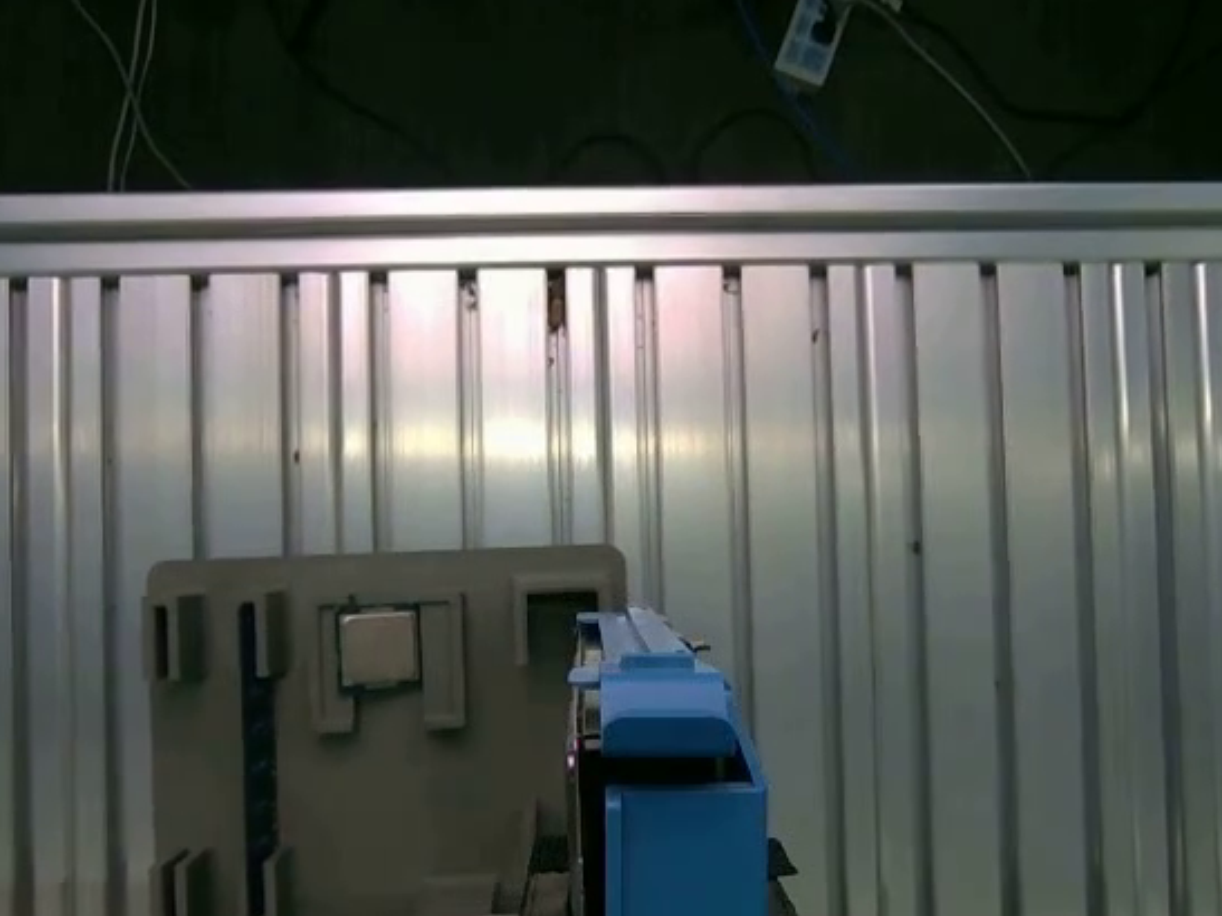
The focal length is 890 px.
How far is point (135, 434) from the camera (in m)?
0.393
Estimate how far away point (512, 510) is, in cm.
39.8
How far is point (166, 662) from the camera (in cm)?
36.6
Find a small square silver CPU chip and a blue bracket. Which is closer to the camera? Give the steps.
Small square silver CPU chip: pixel (378, 637), depth ≈ 37.7 cm
Blue bracket: pixel (684, 847), depth ≈ 11.2 cm
Depths: 11.2 < 37.7
Answer: blue bracket
